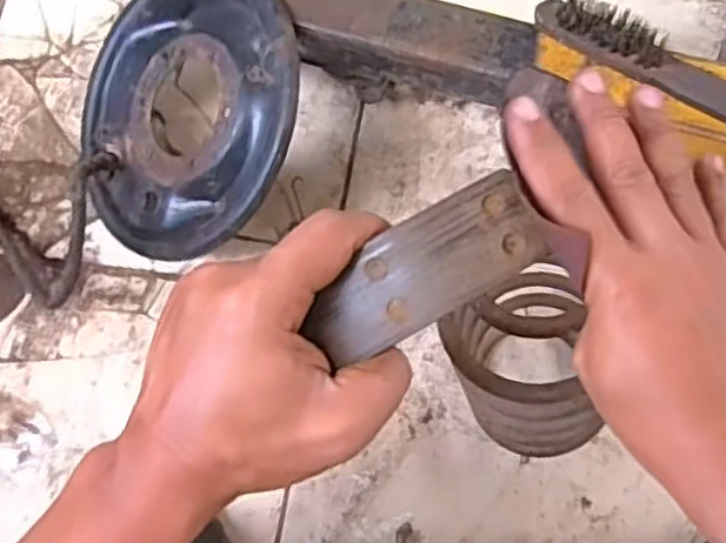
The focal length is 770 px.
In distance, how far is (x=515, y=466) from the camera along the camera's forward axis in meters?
0.71

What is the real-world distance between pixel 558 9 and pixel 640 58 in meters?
0.08

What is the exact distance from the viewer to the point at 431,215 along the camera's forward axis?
0.29 m

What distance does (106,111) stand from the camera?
80.8cm

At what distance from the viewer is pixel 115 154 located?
0.78m

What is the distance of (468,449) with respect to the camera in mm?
723

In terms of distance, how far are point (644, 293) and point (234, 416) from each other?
0.486 ft

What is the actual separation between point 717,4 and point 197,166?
575 millimetres

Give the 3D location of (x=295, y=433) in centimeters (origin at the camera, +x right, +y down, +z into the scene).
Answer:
(-2.1, 5.5, 28.1)

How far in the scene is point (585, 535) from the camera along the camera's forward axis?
2.274 feet

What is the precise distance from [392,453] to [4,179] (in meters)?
0.48

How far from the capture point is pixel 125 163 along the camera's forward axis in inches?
30.81

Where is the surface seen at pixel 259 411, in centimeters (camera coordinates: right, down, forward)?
(-3.3, 4.7, 28.0)

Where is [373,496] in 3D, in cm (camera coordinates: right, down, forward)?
(1.5, 20.0, 72.7)

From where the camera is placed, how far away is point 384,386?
0.959 ft

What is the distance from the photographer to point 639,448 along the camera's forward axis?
274mm

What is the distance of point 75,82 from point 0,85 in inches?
2.98
